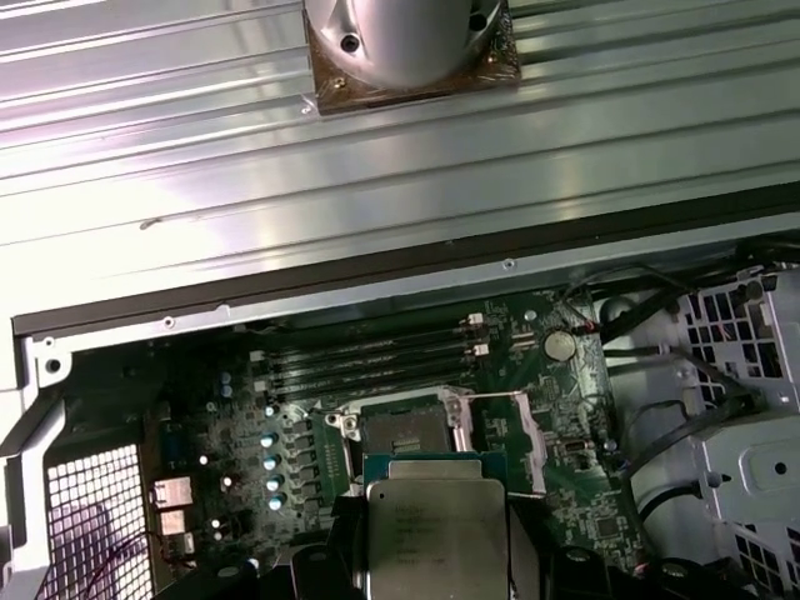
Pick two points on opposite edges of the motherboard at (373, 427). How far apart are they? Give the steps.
Physical span ≈ 30.8 cm
Endpoints: (160, 424), (616, 431)
Apparent span = √((616 - 160)² + (431 - 424)²) = 456 px
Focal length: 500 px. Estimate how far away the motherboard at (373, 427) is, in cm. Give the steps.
Depth = focal length × physical span / apparent span = 500 × 30.8 / 456 = 33.8 cm
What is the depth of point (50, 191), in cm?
39.1
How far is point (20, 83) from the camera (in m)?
0.402
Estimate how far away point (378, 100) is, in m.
0.380
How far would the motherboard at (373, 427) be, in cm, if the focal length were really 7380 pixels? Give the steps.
Depth = focal length × physical span / apparent span = 7380 × 30.8 / 456 = 498.5 cm
